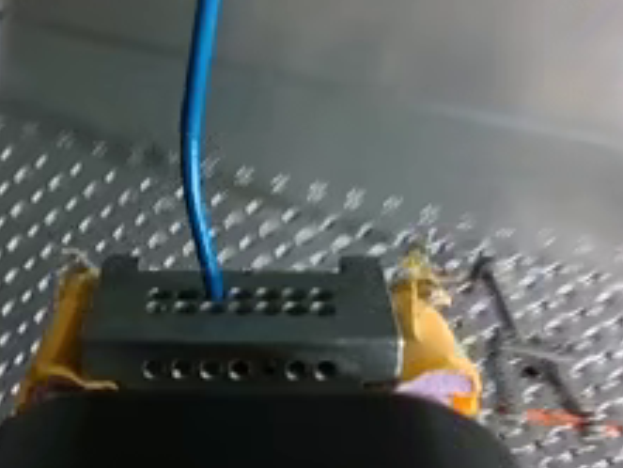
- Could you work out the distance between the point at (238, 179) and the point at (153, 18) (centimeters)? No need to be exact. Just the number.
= 9
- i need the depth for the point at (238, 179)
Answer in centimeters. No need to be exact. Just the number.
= 45
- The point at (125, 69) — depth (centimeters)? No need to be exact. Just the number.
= 44
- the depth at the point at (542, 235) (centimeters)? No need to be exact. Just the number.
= 45
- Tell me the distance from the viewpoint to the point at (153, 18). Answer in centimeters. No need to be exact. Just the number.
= 43
